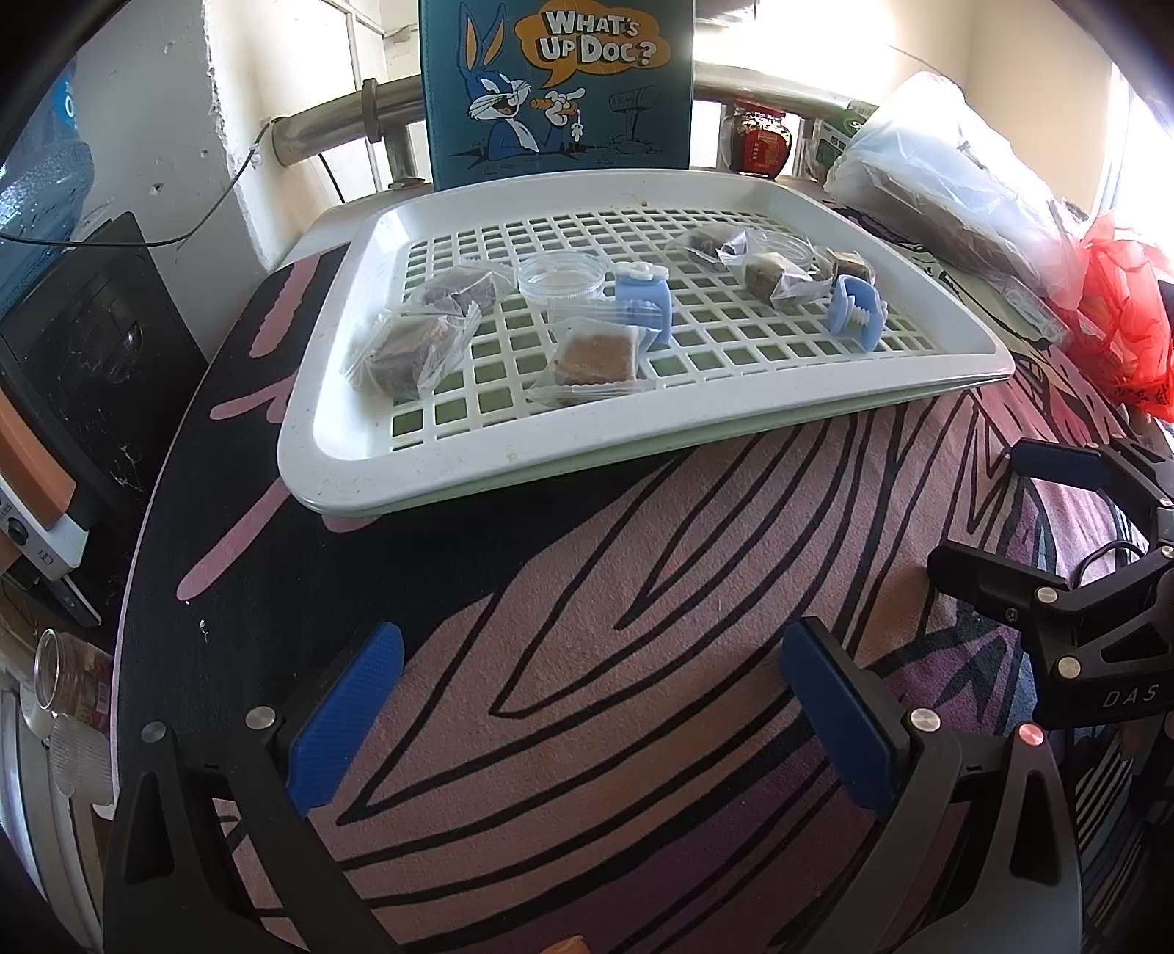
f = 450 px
To find the brown snack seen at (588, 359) in the image after spotting the blue clip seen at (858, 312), should I look left or right?
left
If a person looks straight into the lens, is the blue clip on their right side relative to the brown snack?
no
